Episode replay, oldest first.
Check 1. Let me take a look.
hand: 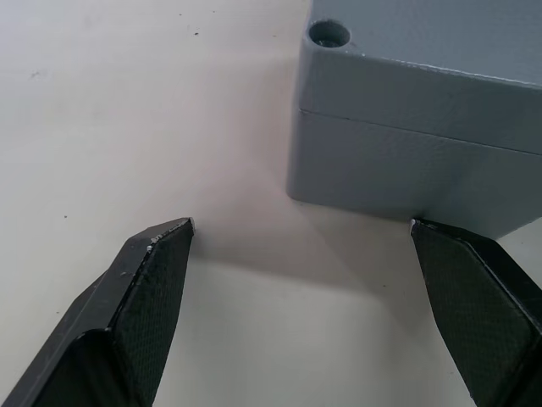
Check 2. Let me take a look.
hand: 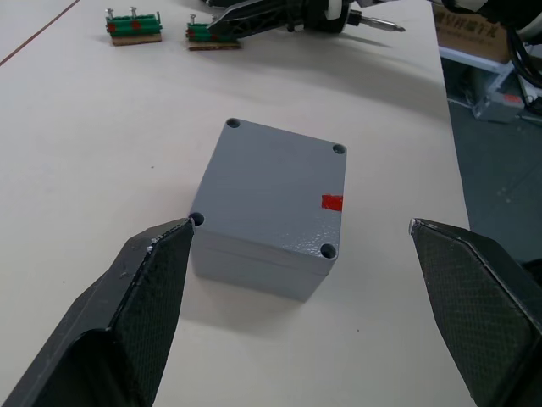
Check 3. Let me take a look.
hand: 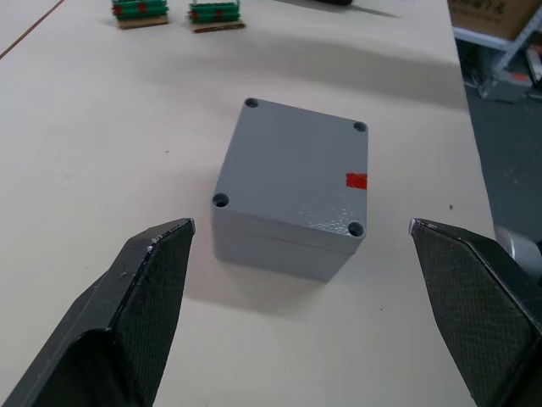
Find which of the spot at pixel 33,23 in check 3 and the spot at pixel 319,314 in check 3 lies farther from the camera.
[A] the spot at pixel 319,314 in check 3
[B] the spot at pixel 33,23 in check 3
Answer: [B]
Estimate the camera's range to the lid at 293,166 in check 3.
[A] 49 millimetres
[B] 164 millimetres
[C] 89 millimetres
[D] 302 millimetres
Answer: [B]
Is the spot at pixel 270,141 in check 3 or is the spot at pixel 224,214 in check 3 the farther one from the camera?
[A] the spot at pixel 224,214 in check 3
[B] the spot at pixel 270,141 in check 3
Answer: [B]
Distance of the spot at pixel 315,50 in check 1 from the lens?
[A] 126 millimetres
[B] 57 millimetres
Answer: [B]
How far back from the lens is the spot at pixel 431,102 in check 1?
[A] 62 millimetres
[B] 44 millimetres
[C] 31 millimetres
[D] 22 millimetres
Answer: [A]
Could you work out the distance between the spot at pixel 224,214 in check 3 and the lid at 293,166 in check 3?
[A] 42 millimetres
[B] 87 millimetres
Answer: [A]
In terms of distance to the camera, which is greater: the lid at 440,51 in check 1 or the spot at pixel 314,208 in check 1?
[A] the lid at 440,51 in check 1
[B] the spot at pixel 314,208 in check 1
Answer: [B]
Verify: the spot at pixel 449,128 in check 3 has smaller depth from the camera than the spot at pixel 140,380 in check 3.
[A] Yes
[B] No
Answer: [B]
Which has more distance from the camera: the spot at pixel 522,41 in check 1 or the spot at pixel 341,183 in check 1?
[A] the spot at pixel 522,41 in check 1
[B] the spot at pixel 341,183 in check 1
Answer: [B]
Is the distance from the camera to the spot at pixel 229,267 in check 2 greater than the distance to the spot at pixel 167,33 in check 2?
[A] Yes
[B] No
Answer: [B]
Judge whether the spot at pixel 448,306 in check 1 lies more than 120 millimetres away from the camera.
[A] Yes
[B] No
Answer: [B]
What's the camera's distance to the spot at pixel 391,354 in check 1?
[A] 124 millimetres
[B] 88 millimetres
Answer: [B]
